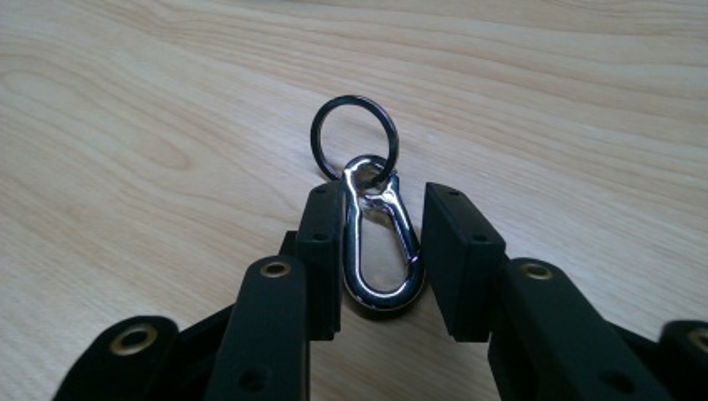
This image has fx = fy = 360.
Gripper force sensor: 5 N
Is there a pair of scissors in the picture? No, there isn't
How long would a straight line from the surface at column 336, row 87 to the silver snap clip at column 379, row 251 be? Use m. Roughly is fine. 0.07
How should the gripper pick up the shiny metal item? Close the jaws on its long sides
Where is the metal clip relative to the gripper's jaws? The metal clip is between the two black jaws.
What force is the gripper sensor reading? 5 N
the surface at column 348, row 209 further from lens than the surface at column 336, row 87 no
Which one's further back, the surface at column 121, row 17 or the silver snap clip at column 379, row 251? surface at column 121, row 17
